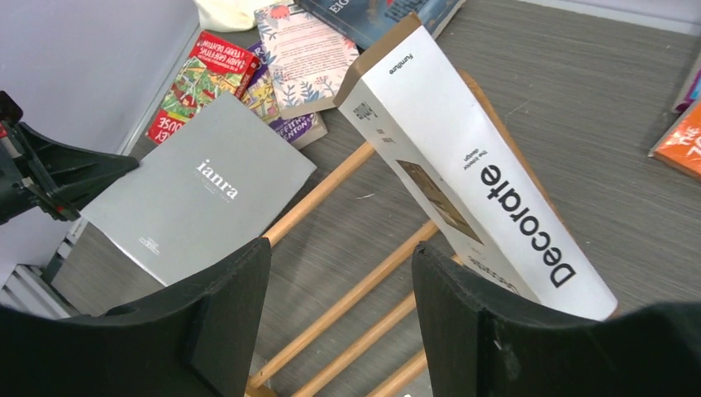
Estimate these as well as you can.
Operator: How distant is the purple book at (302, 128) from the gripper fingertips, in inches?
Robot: It's 14.4 inches.
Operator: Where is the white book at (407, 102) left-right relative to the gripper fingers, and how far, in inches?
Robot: About 1.4 inches right.
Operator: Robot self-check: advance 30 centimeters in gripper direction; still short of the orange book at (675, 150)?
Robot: No
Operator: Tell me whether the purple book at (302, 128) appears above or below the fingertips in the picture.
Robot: The purple book at (302, 128) appears above the fingertips in the picture.
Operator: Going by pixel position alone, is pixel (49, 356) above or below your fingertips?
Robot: Pixel (49, 356) appears below the fingertips in the shot.
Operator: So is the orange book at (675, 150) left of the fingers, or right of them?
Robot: The orange book at (675, 150)? right.
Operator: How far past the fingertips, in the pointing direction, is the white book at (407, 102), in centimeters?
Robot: Still 8.1 centimeters.
